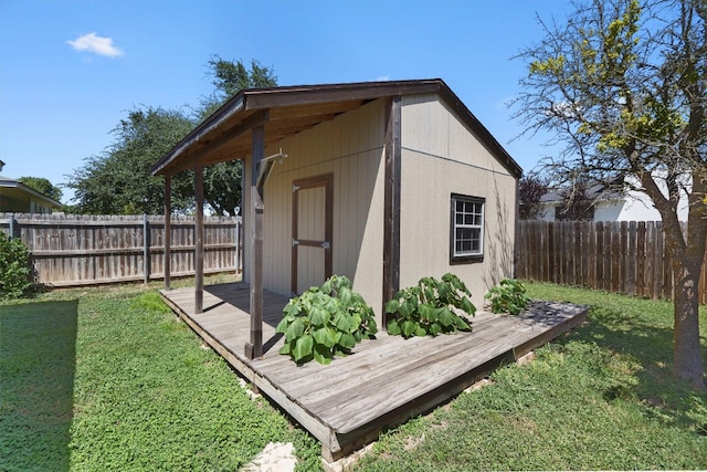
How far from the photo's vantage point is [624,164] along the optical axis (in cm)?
361

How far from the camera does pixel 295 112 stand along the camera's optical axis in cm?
373

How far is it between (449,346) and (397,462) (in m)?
1.64

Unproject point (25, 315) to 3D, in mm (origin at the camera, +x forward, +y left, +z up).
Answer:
(5246, 5230, -1270)

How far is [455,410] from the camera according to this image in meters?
2.76

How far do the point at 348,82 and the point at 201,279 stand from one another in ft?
11.5

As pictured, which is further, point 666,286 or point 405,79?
point 666,286

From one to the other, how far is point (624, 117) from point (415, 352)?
3176mm

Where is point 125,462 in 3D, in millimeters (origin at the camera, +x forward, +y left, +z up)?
(2061, 1431, -1420)

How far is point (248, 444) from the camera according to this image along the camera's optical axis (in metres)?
2.30

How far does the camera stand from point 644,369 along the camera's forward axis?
3.60m

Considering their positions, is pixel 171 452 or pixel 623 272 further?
pixel 623 272

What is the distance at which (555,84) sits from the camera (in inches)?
156

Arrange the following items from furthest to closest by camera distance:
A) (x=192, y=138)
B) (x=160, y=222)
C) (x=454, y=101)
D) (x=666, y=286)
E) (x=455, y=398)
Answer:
(x=160, y=222), (x=666, y=286), (x=454, y=101), (x=192, y=138), (x=455, y=398)

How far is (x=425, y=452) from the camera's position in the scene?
2.21 metres

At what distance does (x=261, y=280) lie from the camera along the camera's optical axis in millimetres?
3158

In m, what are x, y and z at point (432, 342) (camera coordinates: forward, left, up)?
(3.67, -0.88, -1.19)

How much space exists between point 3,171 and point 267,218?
43.3 feet

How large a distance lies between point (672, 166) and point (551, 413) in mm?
2561

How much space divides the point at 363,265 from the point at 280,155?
6.40ft

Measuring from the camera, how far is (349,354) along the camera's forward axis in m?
3.25

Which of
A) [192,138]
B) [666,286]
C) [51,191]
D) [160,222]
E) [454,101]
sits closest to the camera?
[192,138]
